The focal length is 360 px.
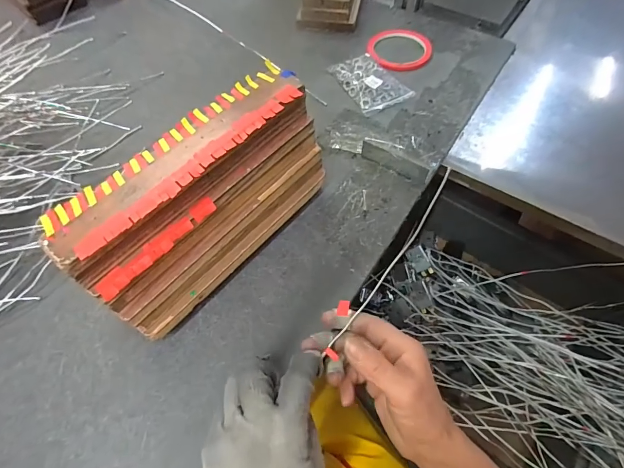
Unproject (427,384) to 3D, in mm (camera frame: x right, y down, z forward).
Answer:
(88, 115, 276)

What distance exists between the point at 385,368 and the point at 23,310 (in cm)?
36.7

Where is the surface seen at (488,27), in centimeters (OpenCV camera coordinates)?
(28.9, -33.7, 59.1)

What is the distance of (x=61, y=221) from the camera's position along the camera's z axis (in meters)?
0.26

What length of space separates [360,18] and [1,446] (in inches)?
27.93

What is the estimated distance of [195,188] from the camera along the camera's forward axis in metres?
0.30

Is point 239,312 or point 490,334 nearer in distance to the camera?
point 239,312

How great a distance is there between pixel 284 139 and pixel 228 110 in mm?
58

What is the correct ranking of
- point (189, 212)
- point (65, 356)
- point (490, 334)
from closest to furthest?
point (189, 212), point (65, 356), point (490, 334)

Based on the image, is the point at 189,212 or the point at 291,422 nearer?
the point at 291,422

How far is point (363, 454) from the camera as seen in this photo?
47.6 cm

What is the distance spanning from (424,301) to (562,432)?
245 millimetres

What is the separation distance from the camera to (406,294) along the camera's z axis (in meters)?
0.58

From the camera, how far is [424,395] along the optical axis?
0.875ft

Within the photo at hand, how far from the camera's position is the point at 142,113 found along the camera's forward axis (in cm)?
51.1

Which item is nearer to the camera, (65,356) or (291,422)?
(291,422)

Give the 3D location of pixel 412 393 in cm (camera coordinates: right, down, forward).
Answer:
(7.3, 11.6, 26.2)

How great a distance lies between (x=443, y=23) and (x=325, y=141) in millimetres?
315

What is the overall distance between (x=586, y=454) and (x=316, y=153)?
0.53 metres

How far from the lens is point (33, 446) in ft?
1.01

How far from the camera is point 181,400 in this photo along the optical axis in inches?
12.81

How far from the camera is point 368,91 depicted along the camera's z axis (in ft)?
1.64

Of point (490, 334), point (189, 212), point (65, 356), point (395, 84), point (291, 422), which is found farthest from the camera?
point (490, 334)
